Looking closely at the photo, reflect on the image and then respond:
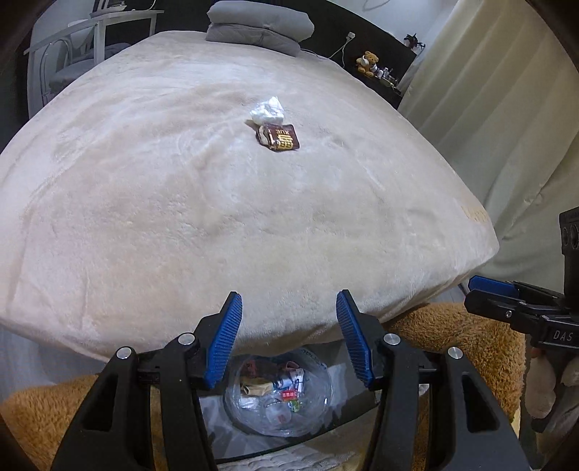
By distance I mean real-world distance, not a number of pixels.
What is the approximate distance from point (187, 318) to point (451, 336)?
1.448ft

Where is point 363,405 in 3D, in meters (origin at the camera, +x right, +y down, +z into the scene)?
(0.245, 0.549, 0.577)

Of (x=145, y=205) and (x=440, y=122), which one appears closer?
(x=145, y=205)

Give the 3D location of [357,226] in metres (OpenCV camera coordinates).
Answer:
(0.089, -0.021, 0.293)

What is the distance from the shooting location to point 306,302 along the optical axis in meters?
0.23

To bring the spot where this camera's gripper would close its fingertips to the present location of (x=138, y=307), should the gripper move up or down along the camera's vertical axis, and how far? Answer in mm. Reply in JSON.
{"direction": "down", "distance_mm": 21}

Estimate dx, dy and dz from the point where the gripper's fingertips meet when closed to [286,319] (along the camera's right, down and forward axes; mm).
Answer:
(-4, 42, 85)

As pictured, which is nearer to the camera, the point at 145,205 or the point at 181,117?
the point at 145,205

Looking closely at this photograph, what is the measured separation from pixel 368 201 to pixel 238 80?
17.45 inches

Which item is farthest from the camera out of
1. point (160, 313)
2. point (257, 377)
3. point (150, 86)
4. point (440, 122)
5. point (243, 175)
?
point (440, 122)

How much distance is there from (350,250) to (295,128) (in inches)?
9.75

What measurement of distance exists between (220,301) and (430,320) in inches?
17.19

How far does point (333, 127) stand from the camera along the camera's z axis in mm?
424

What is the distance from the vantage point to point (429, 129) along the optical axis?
1450mm

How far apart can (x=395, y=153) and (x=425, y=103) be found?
5.362ft

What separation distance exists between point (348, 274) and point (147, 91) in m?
0.49

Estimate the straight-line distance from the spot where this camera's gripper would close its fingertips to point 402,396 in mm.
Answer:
89

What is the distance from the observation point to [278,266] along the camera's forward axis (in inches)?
8.97

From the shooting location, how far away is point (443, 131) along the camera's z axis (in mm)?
1298

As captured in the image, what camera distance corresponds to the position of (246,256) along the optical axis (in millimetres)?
219

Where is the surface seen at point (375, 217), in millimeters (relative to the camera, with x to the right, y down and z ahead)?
(124, -37, 313)

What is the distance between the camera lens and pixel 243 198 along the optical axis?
242mm

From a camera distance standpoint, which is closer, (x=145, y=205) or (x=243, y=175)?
(x=145, y=205)

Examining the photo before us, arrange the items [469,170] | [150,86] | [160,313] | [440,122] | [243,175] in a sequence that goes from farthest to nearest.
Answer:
[440,122]
[469,170]
[150,86]
[243,175]
[160,313]

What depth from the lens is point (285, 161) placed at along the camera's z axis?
0.991 feet

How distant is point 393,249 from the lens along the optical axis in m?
0.30

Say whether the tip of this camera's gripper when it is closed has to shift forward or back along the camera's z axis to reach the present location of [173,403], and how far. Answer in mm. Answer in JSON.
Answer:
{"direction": "back", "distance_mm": 85}
